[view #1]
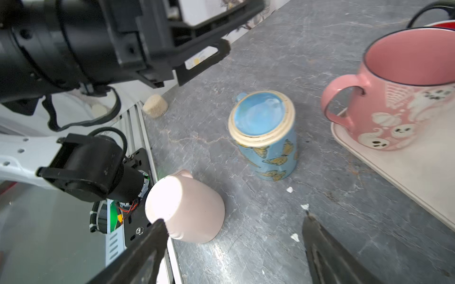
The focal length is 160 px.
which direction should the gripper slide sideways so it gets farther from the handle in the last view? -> left
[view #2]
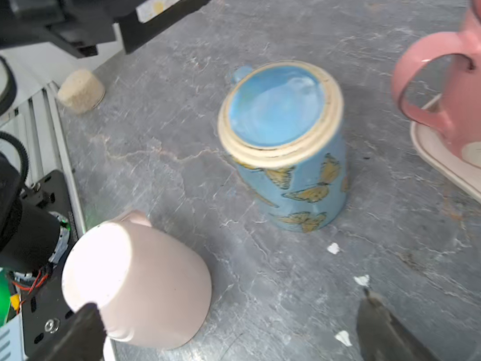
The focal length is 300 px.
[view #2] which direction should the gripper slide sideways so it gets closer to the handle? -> right
